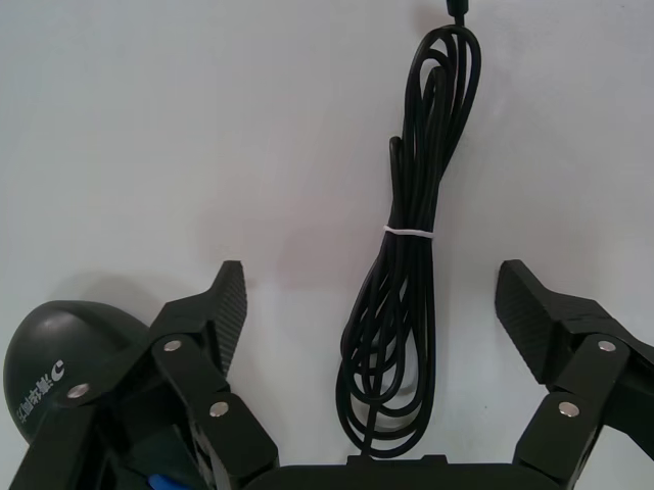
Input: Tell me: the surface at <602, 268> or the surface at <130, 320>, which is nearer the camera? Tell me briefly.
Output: Going with the surface at <602, 268>.
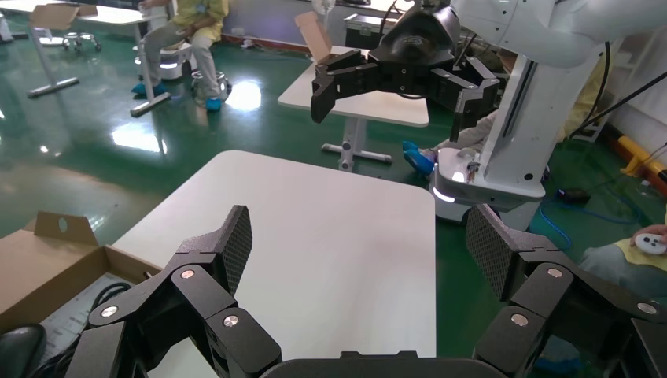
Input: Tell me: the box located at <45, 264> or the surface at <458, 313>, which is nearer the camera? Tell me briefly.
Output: Going with the box located at <45, 264>.
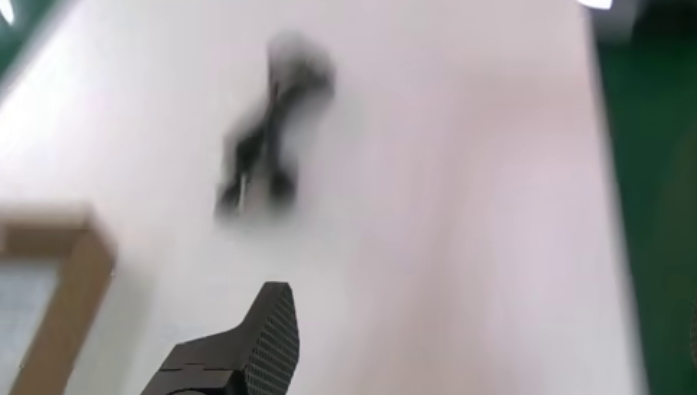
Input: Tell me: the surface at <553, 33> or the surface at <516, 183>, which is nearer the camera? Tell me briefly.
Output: Going with the surface at <516, 183>.
